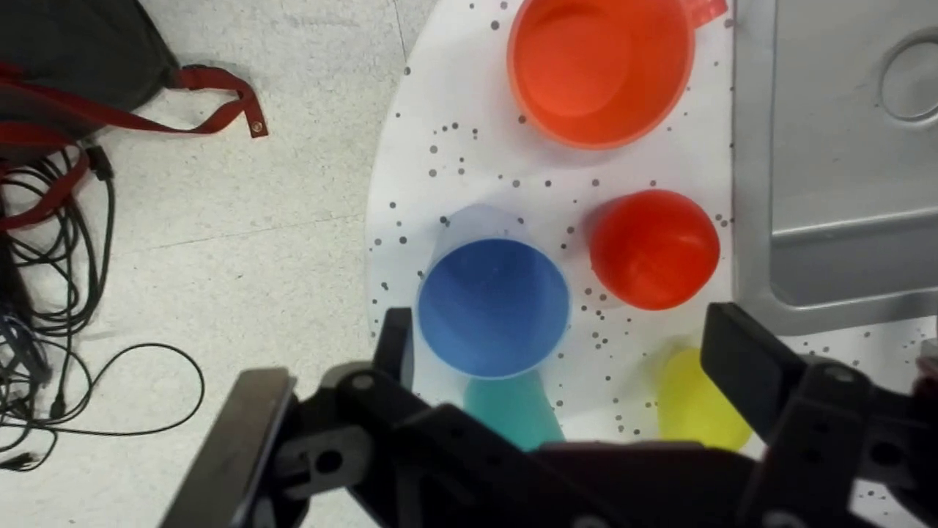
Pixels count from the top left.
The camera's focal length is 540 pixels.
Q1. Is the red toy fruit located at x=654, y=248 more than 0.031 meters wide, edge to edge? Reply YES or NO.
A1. YES.

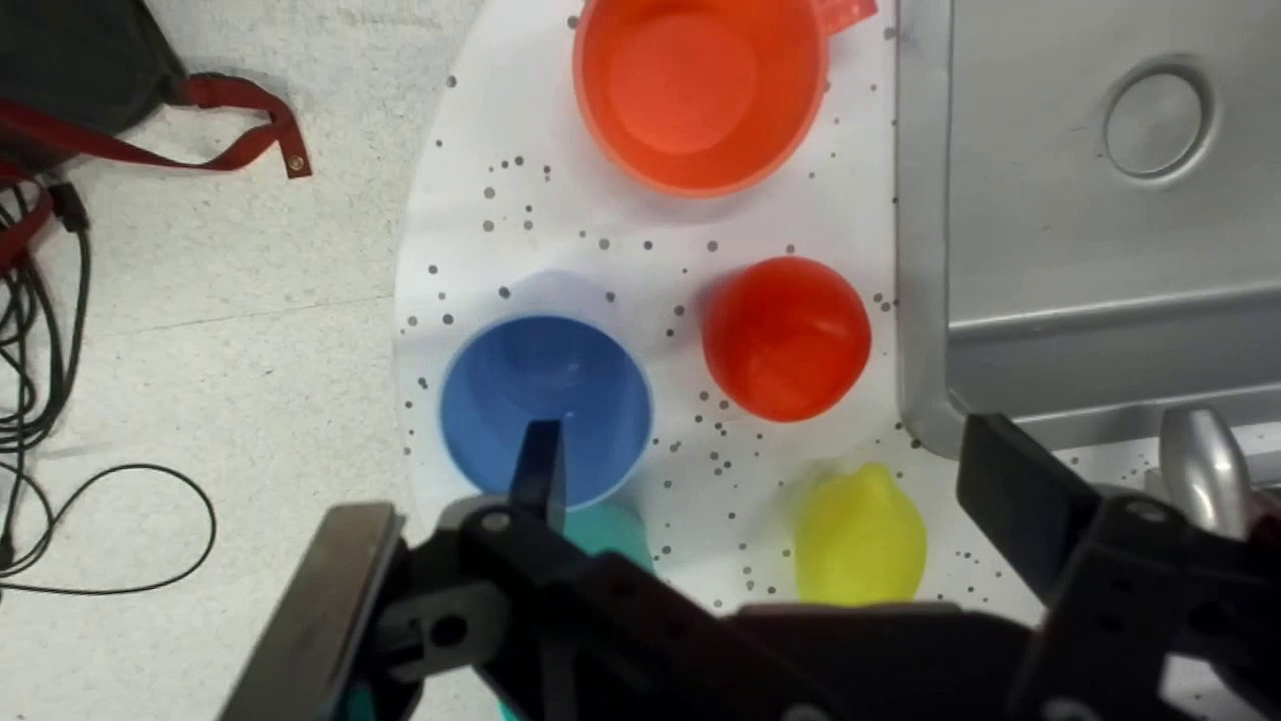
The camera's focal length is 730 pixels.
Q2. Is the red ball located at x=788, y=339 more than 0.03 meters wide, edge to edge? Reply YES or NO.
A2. YES.

